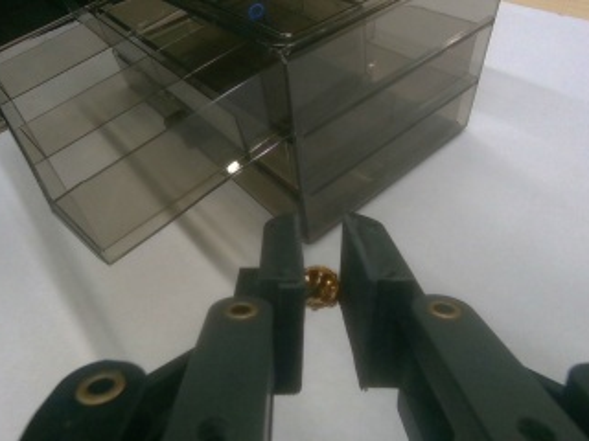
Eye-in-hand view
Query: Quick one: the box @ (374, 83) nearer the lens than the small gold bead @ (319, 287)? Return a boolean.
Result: false
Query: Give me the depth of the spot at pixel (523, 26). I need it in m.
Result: Estimated at 0.326 m.
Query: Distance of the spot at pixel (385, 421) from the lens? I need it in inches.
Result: Maybe 6.1 in.
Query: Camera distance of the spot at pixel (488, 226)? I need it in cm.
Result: Approximately 20.7 cm.
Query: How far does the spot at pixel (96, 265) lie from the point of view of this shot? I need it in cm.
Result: I'd estimate 21.7 cm.
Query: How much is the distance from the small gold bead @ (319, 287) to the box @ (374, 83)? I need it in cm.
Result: It comes to 11.2 cm.
